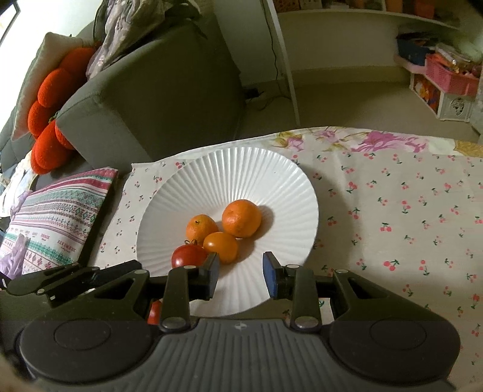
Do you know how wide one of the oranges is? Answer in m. Close to 0.041 metres.
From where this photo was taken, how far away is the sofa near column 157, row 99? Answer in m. Looks like 0.391 metres.
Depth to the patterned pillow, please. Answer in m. The patterned pillow sits about 0.320 metres away.
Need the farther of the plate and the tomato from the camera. That would be the plate.
